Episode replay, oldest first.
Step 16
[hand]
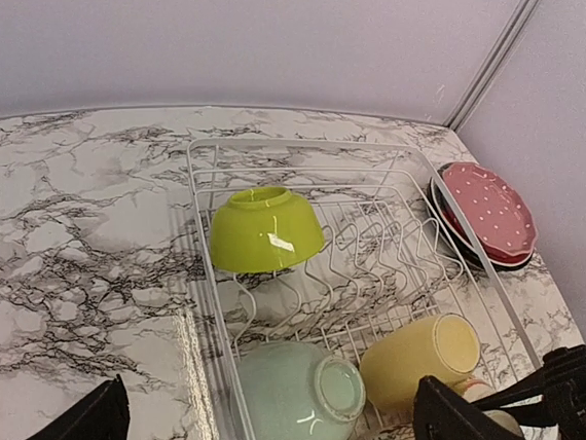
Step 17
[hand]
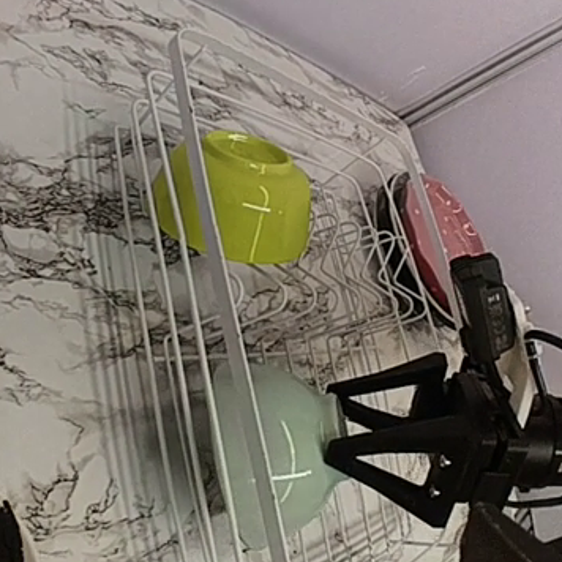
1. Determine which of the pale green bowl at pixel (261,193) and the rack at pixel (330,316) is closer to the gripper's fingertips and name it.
pale green bowl
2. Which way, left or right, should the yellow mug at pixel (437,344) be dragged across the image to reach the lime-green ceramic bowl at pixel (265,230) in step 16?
left
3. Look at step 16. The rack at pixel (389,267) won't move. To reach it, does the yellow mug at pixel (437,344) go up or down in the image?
up
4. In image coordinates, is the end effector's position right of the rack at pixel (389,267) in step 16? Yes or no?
No.
